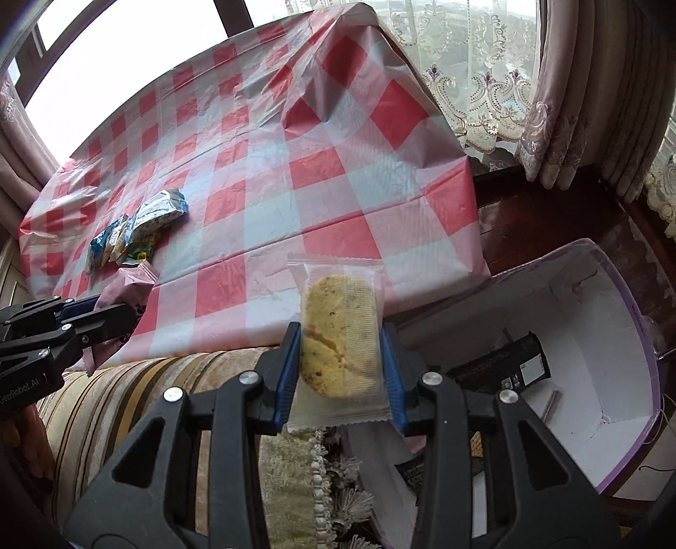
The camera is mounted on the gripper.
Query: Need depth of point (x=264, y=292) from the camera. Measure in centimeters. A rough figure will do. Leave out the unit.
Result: 20
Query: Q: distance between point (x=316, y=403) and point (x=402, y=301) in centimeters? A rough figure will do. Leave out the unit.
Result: 10
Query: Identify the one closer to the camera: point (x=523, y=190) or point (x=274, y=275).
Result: point (x=274, y=275)
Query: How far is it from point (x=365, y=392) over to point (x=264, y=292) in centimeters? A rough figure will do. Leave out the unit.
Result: 13
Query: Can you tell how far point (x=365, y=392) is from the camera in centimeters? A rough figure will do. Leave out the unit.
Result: 10
